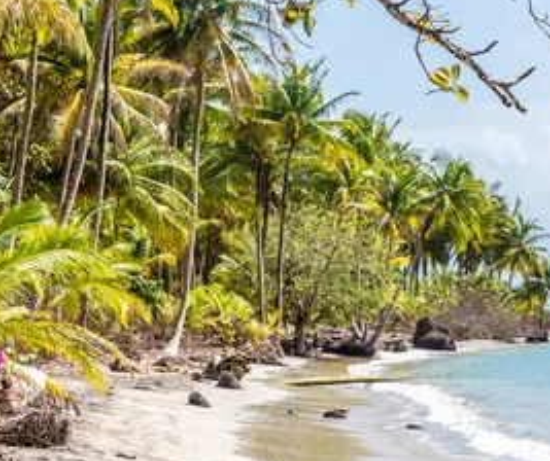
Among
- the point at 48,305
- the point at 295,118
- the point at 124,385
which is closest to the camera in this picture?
the point at 48,305

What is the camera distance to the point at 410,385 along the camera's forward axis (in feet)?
113

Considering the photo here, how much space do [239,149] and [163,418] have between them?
94.9ft

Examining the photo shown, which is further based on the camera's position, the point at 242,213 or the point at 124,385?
the point at 242,213

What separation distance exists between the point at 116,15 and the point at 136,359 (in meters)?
8.86

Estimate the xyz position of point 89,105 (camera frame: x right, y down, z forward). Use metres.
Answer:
(-3.96, -2.65, 25.38)

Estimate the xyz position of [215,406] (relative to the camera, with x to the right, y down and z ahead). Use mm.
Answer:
(-1164, 3431, 22904)

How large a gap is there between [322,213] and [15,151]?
78.2 feet

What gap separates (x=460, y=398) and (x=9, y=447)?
2008 cm

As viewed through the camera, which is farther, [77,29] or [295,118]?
[295,118]

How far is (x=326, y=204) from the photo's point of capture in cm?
5610

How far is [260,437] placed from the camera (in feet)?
60.7

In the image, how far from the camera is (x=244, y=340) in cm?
4109

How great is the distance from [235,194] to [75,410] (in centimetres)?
3241

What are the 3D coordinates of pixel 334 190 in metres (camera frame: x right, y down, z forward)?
(2.88, -1.92, 57.14)

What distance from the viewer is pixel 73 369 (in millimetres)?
21911

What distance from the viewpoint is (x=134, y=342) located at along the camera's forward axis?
31247 millimetres

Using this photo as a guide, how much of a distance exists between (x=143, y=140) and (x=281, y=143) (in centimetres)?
1049

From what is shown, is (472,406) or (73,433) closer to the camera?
(73,433)

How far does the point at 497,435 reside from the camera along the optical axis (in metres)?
21.5

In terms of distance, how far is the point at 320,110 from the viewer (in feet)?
146

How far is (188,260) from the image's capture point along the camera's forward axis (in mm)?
35403

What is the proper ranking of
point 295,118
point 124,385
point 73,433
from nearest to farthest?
point 73,433
point 124,385
point 295,118
